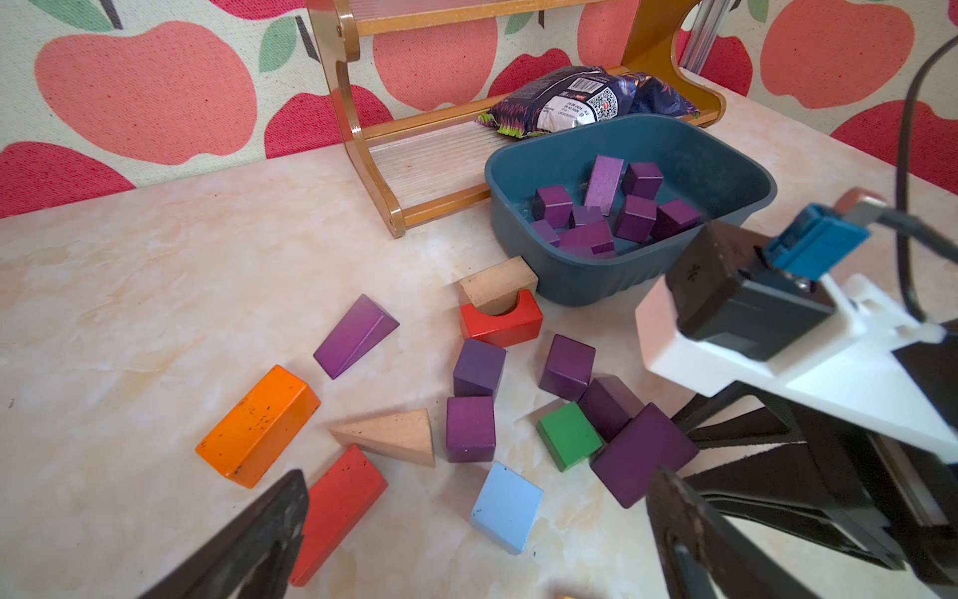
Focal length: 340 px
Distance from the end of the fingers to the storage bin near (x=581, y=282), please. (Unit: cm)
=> 18.8 centimetres.
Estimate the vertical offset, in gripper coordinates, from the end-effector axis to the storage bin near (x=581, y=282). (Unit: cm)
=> 2.1 centimetres down.
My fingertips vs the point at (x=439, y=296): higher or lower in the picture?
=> Lower.
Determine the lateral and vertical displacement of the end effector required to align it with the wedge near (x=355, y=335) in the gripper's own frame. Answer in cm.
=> 8.9 centimetres to the left, 5.4 centimetres down.
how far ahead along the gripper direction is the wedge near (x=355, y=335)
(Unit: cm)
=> 15.1 centimetres.
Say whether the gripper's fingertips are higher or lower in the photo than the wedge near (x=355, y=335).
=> Lower.
